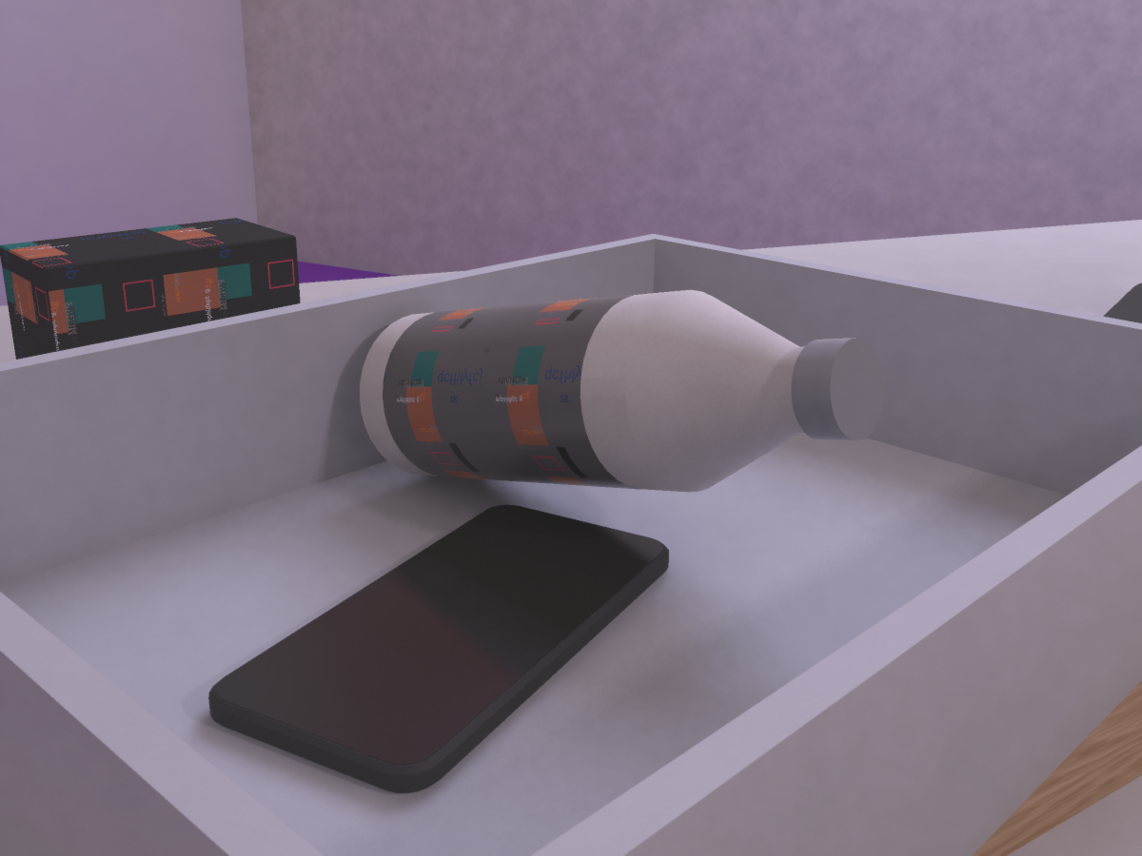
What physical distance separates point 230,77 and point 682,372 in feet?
13.571

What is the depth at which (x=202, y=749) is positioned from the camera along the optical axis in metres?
0.312

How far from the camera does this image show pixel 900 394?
521mm

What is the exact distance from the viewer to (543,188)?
3759 millimetres

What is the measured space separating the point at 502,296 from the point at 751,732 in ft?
1.163

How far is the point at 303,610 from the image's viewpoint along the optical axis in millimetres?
383

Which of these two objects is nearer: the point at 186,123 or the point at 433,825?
the point at 433,825

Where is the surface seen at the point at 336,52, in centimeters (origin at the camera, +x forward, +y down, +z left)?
(398.4, -125.2, 78.2)

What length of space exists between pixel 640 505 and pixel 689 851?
0.284 metres

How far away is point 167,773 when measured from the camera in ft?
0.610

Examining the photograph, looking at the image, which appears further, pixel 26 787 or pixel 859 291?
pixel 859 291

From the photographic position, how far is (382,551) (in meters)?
0.424

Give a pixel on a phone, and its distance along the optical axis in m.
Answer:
(439,647), 0.346 m

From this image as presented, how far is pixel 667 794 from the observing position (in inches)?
7.19

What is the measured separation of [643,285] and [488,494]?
17.4cm

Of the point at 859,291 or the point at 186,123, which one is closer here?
the point at 859,291

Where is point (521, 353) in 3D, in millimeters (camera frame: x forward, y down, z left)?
(404, -25, 17)

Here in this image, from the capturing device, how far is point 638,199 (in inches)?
142.31
